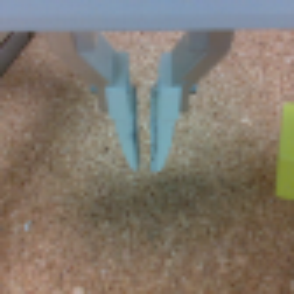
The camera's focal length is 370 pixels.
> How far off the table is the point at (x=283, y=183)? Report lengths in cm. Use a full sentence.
Relative to the table, the height of the point at (x=283, y=183) is 1.5 cm.
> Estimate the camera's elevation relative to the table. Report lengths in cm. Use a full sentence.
The camera is 17.9 cm above the table.
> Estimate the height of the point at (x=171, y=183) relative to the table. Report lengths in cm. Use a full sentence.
The point at (x=171, y=183) is 0.0 cm above the table.
